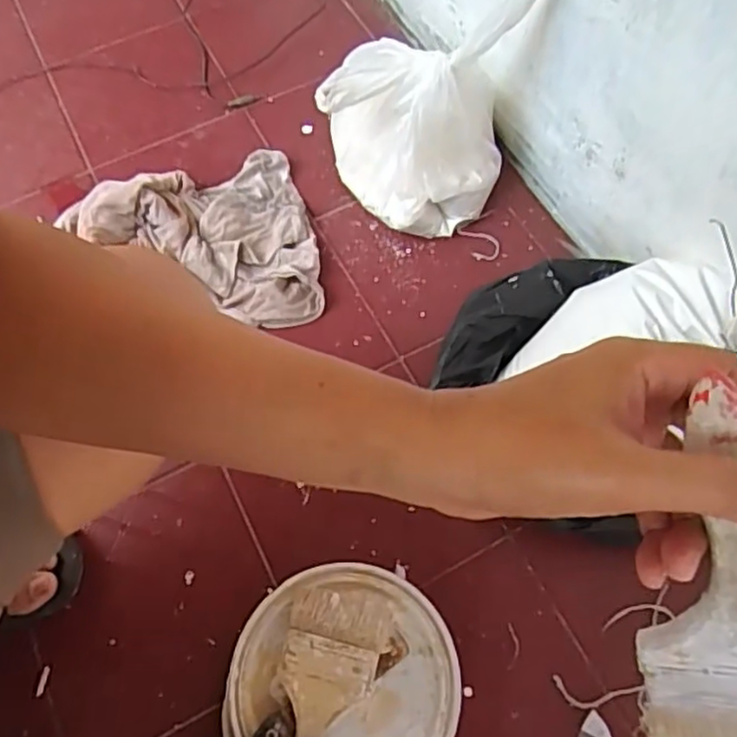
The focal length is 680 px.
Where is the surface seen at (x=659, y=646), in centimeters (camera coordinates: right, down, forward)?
(12.8, 12.2, 30.0)

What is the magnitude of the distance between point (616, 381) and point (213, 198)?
60.9cm

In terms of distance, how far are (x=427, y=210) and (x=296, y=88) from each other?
10.54 inches

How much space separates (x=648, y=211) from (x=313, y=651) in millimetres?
492

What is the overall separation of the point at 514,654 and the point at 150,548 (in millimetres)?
332

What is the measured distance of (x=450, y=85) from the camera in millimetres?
667

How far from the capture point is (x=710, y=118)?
52.2 cm

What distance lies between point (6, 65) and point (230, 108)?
1.119ft

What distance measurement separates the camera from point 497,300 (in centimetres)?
65.4

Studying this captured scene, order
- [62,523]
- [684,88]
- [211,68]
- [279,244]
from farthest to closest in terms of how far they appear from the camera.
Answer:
[211,68] → [279,244] → [684,88] → [62,523]

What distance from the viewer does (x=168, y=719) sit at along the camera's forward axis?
1.847ft

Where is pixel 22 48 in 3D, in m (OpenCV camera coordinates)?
(-0.484, -0.447, 0.953)

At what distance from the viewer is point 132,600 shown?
60.8 centimetres

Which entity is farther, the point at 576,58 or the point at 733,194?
the point at 576,58

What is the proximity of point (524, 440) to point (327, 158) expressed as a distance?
650mm

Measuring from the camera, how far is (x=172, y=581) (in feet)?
2.008

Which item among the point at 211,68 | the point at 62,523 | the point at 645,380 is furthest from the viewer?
the point at 211,68

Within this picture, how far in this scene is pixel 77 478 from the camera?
0.374 m

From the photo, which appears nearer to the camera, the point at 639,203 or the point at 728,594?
the point at 728,594

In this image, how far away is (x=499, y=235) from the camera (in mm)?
760

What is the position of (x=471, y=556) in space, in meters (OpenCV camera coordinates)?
(0.091, 0.166, 0.607)

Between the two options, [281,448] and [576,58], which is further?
[576,58]

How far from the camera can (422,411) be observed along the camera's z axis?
10.46 inches
